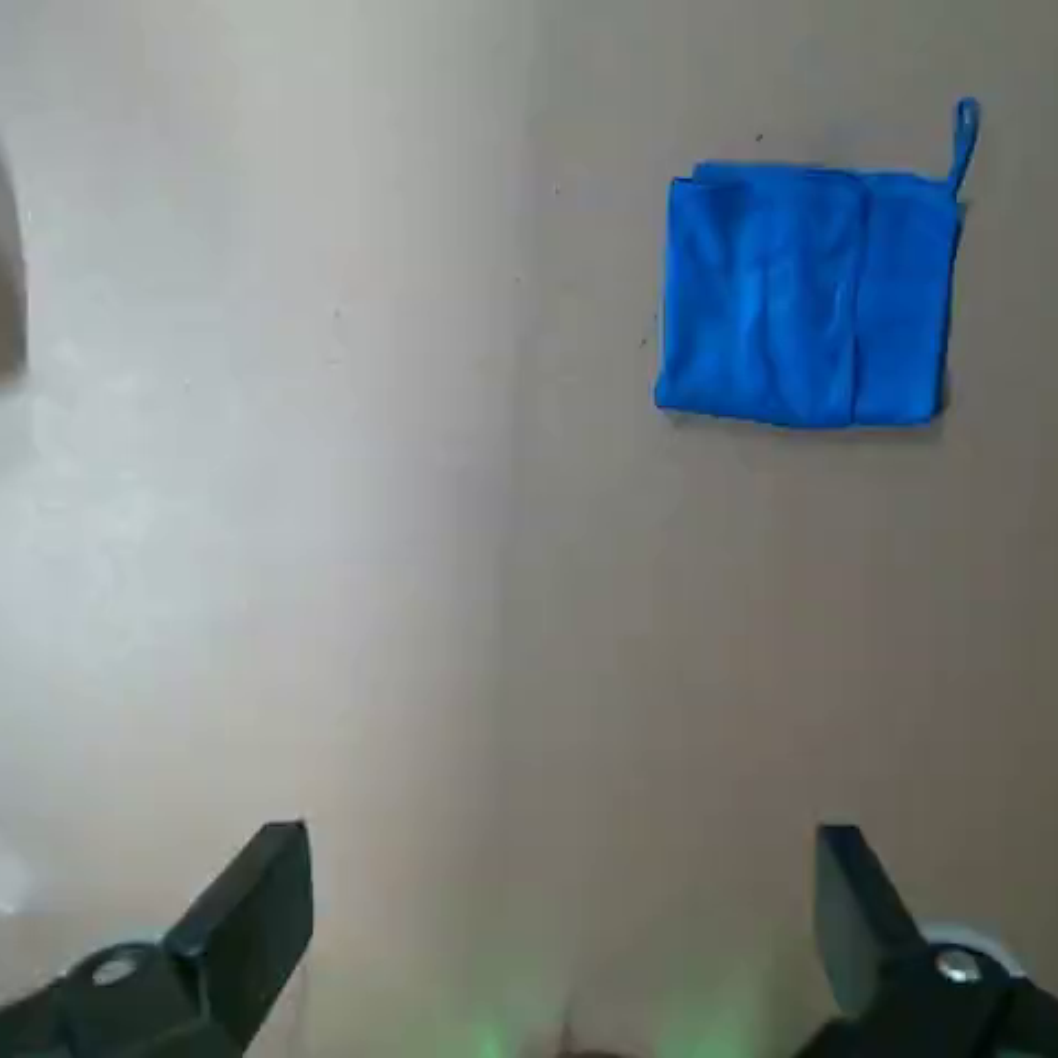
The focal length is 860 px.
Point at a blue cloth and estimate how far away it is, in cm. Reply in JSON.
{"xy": [805, 314], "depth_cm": 50.6}
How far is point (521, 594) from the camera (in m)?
0.57
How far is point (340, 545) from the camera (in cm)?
56.3
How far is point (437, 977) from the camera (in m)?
0.64
